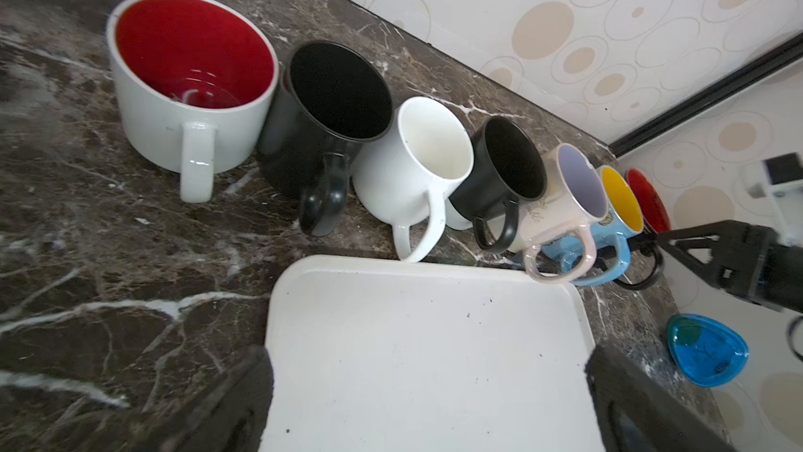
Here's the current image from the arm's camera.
The along-axis distance from the fingertips to the white tray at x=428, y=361 works out to 4.8 inches.
The estimated depth of the white mug at x=571, y=206 from the camera is 12.6 inches.
Compared with the jaws, the white mug at x=571, y=206 is off to the right.
